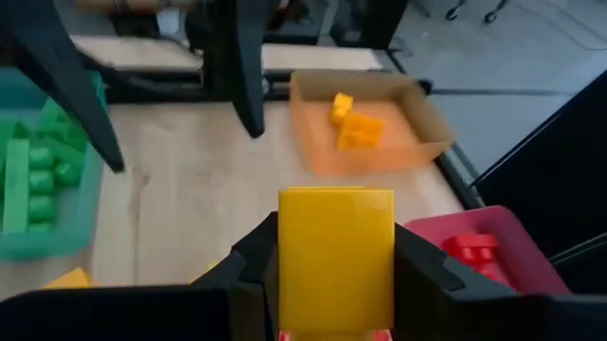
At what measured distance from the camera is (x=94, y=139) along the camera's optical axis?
115 mm

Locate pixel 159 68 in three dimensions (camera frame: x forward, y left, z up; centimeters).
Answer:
(53.5, 25.5, 18.3)

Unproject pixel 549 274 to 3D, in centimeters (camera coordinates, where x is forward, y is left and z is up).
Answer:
(39.2, -31.6, -13.1)

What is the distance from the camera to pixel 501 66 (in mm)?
2803

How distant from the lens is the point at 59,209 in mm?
358

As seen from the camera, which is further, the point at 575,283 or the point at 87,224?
the point at 575,283

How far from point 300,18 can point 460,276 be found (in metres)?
2.403

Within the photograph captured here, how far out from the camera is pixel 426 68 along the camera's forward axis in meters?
2.465

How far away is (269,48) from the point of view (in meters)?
0.674

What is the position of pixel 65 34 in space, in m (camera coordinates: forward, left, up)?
(0.112, 0.088, 0.051)

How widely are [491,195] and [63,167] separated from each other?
1.768 metres

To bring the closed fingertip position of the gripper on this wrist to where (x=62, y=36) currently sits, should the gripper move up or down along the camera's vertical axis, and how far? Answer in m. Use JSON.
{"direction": "up", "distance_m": 0.069}

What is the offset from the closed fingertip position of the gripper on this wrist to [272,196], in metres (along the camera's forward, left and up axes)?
(0.339, 0.057, -0.016)

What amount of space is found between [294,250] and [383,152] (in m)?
0.419

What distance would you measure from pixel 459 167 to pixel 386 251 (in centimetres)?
195.0

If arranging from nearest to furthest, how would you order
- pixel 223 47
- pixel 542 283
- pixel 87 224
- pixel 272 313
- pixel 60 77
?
1. pixel 272 313
2. pixel 60 77
3. pixel 223 47
4. pixel 87 224
5. pixel 542 283

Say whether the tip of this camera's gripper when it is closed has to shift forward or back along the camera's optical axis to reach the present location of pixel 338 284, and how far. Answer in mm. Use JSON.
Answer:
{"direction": "back", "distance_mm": 30}

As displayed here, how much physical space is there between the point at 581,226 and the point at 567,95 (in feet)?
7.230

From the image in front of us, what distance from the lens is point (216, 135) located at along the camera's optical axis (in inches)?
19.49

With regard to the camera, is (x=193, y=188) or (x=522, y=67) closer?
(x=193, y=188)

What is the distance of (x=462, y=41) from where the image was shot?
295.6 centimetres

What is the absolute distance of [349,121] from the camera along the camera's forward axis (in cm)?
51.0

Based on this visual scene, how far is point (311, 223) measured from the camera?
0.266 ft

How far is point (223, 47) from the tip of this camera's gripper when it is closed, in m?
0.116

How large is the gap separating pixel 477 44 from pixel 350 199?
3584 millimetres

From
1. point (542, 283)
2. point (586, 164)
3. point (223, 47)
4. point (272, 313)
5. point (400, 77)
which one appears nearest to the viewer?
point (272, 313)

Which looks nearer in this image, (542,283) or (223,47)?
(223,47)
